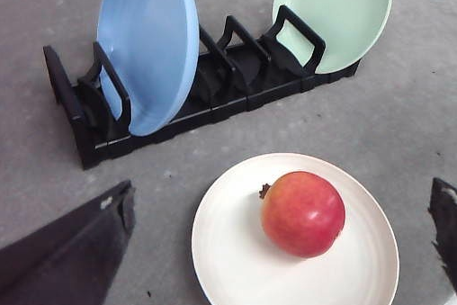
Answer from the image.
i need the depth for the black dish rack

Approximately 56.4 cm.

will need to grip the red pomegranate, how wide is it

Best guess: 8.0 cm.

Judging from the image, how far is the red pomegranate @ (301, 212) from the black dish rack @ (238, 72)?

Straight line: 24.7 cm.

